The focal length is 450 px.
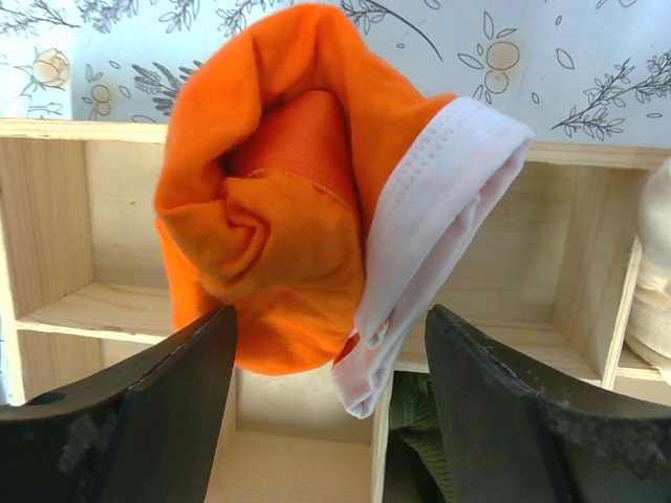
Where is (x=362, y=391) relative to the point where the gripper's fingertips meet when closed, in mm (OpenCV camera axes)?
(11, 26, 1)

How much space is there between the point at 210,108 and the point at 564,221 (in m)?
0.16

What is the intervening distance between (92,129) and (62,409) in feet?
0.39

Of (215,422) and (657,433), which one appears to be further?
(215,422)

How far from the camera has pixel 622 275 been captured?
149 millimetres

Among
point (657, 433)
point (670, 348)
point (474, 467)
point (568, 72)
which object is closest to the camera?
point (657, 433)

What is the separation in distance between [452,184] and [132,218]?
17.0 centimetres

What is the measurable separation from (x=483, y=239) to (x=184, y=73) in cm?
15.1

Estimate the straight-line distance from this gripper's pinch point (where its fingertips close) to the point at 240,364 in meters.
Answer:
0.04

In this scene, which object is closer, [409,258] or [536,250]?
[409,258]

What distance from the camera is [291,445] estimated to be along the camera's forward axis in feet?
0.75

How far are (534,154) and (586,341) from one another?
78 mm

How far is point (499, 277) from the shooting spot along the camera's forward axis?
202 mm

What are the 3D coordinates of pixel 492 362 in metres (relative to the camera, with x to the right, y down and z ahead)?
(0.032, 0.023, 0.093)

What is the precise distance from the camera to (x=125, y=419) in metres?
0.07

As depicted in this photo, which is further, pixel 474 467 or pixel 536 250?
pixel 536 250

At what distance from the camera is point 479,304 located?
20.6 centimetres

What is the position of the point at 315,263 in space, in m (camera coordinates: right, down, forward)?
(-0.005, 0.003, 0.108)

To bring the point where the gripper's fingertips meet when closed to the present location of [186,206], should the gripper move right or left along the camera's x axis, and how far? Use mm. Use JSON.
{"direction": "left", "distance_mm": 28}

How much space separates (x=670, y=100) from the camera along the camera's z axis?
0.18 meters

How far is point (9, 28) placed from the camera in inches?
8.04

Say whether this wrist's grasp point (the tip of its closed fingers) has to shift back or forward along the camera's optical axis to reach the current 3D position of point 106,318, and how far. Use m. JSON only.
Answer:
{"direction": "forward", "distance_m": 0.035}

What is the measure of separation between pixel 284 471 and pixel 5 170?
0.17 metres

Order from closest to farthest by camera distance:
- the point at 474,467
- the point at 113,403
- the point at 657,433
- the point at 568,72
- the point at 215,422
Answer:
the point at 657,433 < the point at 113,403 < the point at 474,467 < the point at 215,422 < the point at 568,72

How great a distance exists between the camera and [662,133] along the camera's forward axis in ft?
0.60

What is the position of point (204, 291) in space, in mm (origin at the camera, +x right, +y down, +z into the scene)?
(-37, 11, 128)

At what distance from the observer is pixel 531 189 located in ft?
0.63
